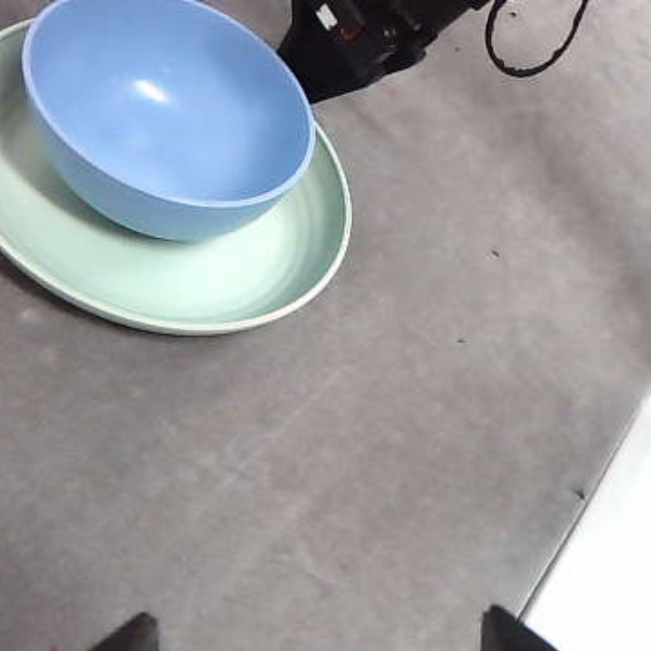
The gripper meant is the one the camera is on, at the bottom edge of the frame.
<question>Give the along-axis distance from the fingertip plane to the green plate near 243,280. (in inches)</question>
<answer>12.5</answer>
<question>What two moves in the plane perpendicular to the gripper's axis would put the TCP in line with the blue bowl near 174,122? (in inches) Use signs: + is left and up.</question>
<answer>(3.2, 2.9)</answer>
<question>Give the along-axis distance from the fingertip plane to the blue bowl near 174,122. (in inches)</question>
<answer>14.7</answer>
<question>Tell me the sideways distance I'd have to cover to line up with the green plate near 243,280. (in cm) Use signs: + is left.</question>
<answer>4.2</answer>
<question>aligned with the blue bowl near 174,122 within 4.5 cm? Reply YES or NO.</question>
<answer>NO.</answer>
